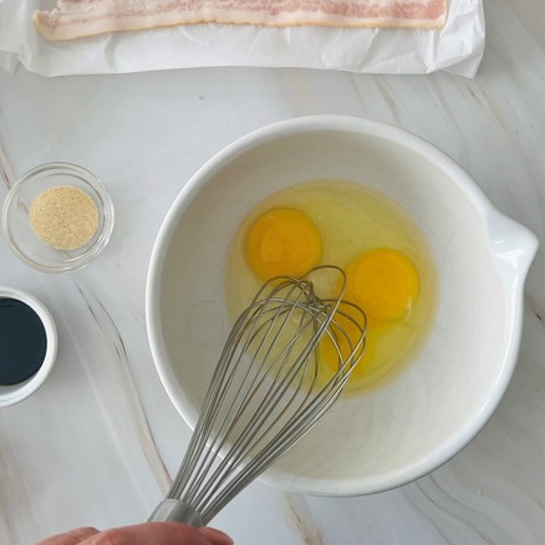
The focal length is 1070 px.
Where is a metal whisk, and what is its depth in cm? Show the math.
Pixel: (266, 390)
Endpoints: (182, 521), (341, 270)
Apparent size = sqrt((341 - 182)**2 + (521 - 270)**2) = 297 px
Real size ~ 15.7 cm
Depth = focal length * real size / apparent size = 1070 * 15.7 / 297 = 56.6 cm
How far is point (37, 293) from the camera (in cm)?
59.1
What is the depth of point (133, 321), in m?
0.590
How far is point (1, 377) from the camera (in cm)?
59.0
